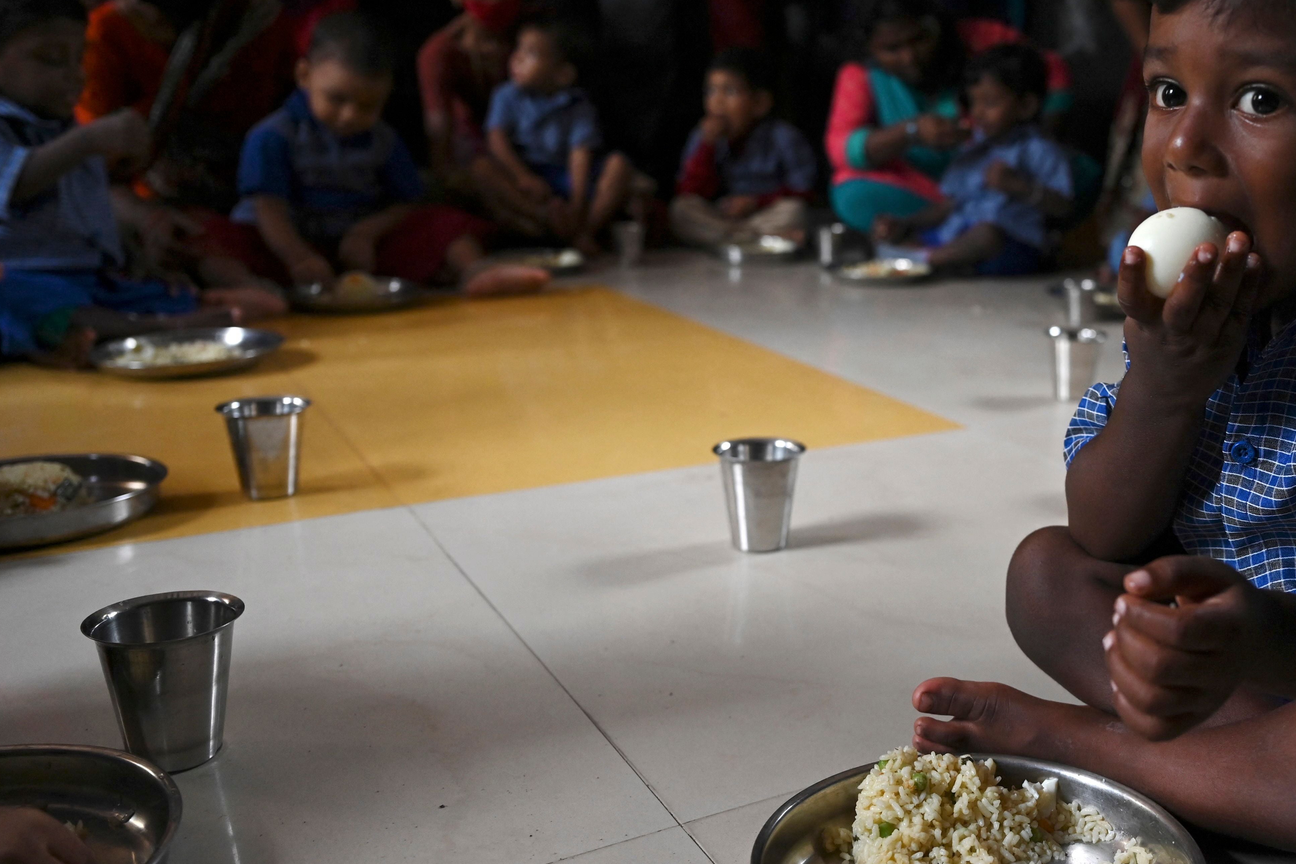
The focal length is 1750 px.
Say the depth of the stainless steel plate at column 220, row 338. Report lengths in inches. 83.2
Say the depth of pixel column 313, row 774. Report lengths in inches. 44.5
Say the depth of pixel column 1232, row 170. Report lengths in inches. 39.1
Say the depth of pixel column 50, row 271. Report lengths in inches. 83.4
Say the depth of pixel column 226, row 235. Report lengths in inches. 103.9
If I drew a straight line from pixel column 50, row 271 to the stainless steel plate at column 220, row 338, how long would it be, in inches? 8.8
